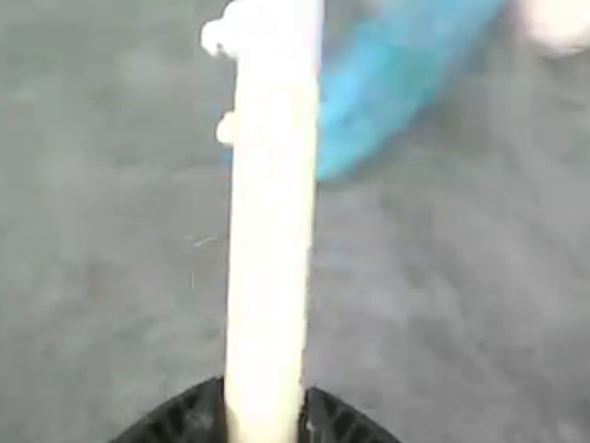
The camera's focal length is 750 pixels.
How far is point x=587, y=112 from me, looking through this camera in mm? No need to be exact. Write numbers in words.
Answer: Two hundred seventeen millimetres
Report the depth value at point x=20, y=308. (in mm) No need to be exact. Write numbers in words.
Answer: Two hundred four millimetres
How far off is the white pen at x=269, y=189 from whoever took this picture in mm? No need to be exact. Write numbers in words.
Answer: One hundred seventeen millimetres
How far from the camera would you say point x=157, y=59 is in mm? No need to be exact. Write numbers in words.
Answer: Two hundred one millimetres
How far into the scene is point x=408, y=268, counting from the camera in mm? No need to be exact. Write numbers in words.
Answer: Two hundred fifteen millimetres
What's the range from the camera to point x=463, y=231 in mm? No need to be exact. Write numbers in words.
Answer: Two hundred sixteen millimetres
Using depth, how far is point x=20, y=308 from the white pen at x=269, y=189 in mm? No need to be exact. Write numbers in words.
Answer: One hundred fifteen millimetres
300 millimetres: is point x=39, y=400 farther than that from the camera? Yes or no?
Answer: No
